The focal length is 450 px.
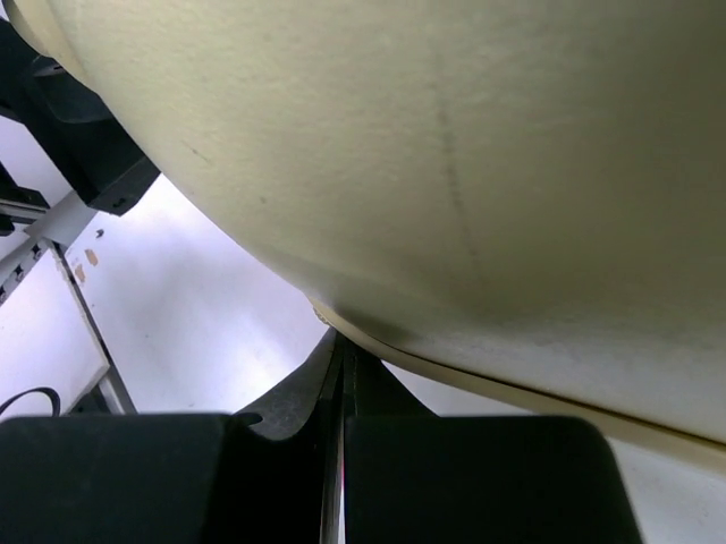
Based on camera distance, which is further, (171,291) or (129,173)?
(171,291)

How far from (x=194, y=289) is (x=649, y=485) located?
0.30 m

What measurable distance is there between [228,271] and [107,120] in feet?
0.58

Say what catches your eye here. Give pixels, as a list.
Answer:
- luggage (454, 169)

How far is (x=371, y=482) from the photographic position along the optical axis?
31 mm

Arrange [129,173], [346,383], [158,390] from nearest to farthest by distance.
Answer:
[346,383], [129,173], [158,390]

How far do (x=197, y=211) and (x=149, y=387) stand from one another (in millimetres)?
144

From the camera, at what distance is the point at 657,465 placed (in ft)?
0.57

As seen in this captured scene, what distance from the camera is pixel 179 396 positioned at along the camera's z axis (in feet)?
1.01

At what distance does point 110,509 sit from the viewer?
0.097ft

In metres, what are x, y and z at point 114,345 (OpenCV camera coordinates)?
(-0.203, 0.056, 0.359)

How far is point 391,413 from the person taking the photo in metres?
0.08

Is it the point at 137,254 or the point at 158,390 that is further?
the point at 137,254

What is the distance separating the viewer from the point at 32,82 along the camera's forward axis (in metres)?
0.16

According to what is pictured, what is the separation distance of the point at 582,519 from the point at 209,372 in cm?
30.2

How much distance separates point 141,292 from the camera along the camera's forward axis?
367 millimetres

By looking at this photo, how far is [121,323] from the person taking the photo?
365 mm

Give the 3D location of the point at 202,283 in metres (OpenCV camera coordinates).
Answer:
(-0.122, 0.006, 0.337)
